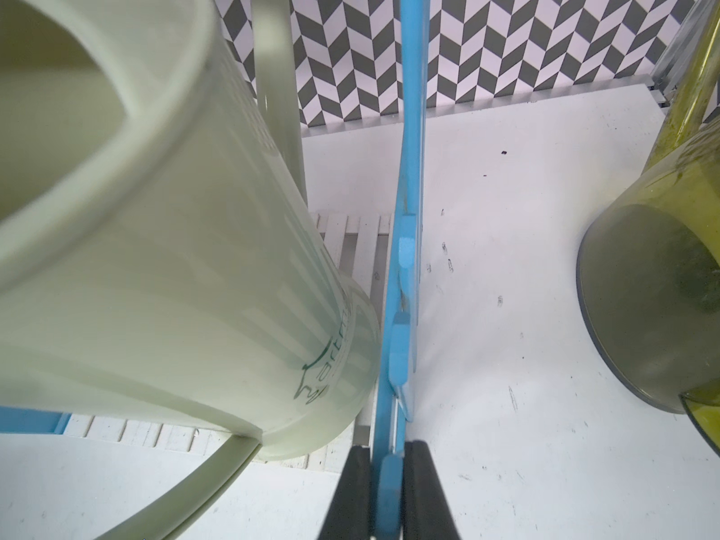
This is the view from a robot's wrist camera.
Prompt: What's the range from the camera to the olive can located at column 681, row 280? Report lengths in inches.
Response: 7.3 inches

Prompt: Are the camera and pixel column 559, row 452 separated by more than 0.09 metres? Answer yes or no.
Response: yes

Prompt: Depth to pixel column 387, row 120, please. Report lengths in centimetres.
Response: 38.4 centimetres

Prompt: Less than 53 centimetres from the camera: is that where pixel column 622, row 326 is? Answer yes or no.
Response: yes

